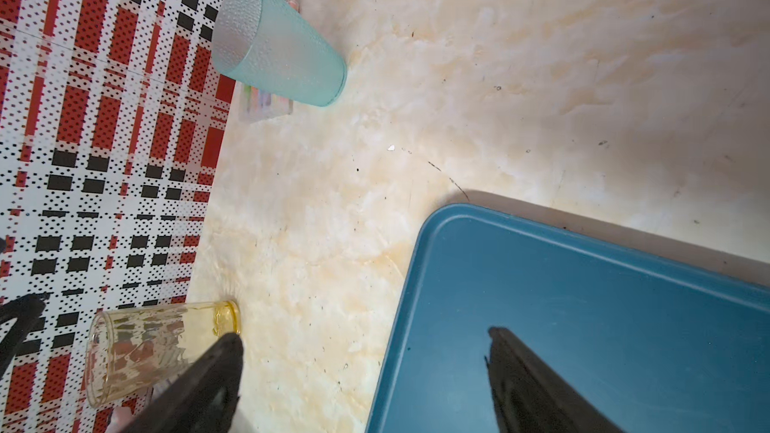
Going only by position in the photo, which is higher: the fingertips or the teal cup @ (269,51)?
the teal cup @ (269,51)
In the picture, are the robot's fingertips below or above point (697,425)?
above
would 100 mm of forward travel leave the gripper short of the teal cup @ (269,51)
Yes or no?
yes
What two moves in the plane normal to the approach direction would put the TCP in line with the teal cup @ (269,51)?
78 mm to the left, then 78 mm up
